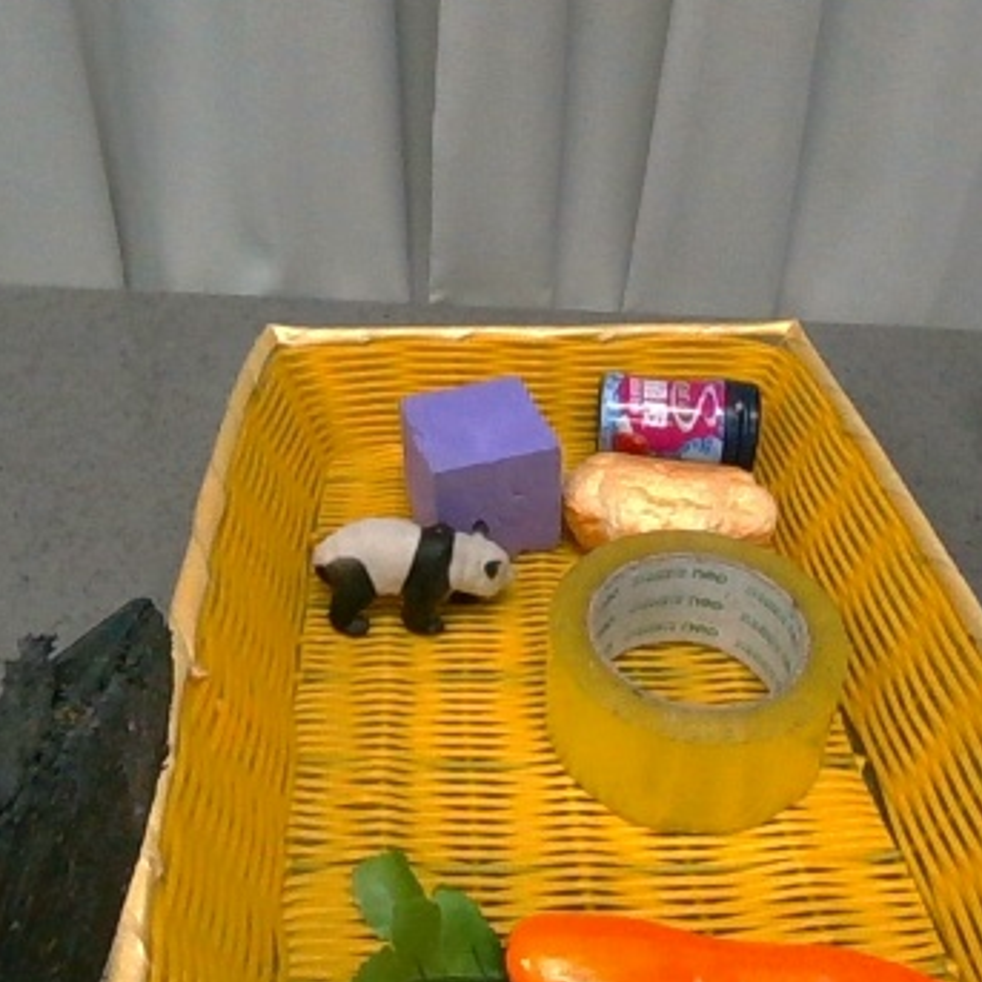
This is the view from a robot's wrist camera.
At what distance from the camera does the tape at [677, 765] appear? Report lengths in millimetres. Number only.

385

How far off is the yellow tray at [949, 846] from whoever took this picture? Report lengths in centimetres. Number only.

38.7

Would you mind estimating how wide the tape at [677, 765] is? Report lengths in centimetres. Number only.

10.4

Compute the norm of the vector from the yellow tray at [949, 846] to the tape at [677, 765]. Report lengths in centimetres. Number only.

9.7

